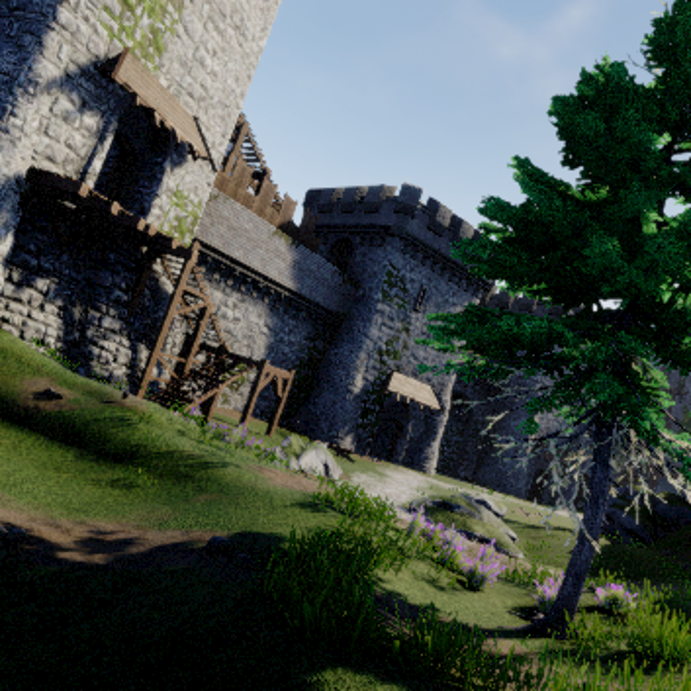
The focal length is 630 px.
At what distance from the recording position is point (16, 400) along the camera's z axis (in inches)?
564

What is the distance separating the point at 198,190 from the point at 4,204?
9.34m

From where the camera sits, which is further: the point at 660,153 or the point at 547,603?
the point at 547,603

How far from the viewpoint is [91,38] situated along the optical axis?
18.7 meters

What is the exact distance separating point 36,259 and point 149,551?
14.7m

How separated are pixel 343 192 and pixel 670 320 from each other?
1436 inches

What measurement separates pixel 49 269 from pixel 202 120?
340 inches

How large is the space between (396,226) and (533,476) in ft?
89.5

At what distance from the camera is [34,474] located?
11.2m

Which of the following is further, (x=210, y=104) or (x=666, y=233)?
(x=210, y=104)

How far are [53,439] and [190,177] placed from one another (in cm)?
1451

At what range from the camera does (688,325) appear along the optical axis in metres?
8.88

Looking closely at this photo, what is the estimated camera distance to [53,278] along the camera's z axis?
20.4m

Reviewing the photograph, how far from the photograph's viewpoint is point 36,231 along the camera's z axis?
19.6m

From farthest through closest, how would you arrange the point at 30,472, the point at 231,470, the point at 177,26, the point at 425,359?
1. the point at 425,359
2. the point at 177,26
3. the point at 231,470
4. the point at 30,472

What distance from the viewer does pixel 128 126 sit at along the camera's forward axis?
871 inches

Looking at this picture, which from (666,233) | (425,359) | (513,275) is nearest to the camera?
(666,233)

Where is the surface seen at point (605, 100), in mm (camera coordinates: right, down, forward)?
(3933, -3711, 9338)

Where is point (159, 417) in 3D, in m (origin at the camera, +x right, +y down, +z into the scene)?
(-4.51, 1.73, 15.27)

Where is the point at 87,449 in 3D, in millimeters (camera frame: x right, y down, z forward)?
(-5326, 2117, 13021)

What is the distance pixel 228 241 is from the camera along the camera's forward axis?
30851mm

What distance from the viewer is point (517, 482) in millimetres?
51144

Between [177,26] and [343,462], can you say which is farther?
[343,462]
